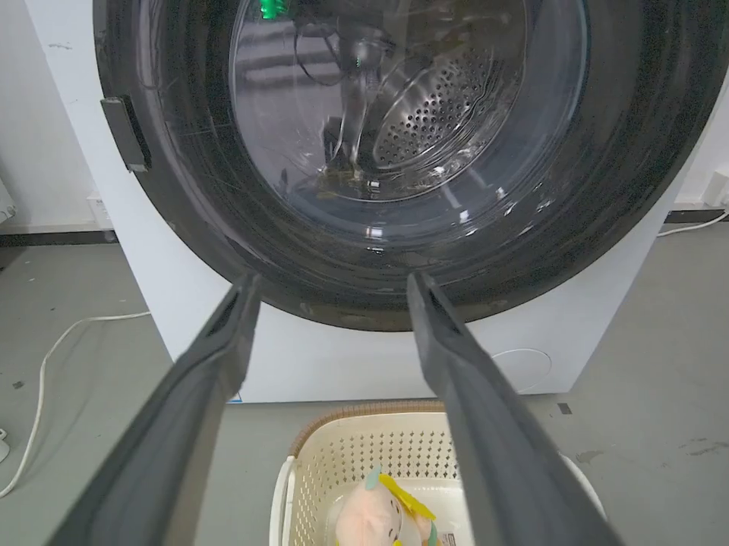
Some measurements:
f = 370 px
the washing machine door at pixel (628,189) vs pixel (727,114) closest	the washing machine door at pixel (628,189)
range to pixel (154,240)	15 inches
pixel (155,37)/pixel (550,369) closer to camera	pixel (155,37)
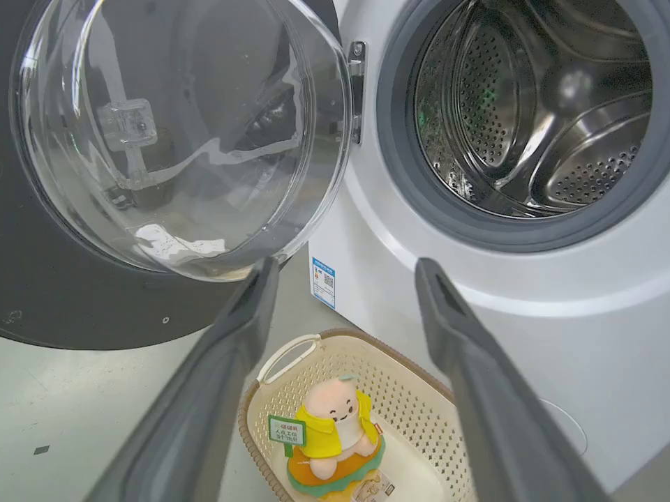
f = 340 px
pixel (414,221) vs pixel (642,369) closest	pixel (642,369)
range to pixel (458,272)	20 inches
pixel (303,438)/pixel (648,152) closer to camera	pixel (648,152)
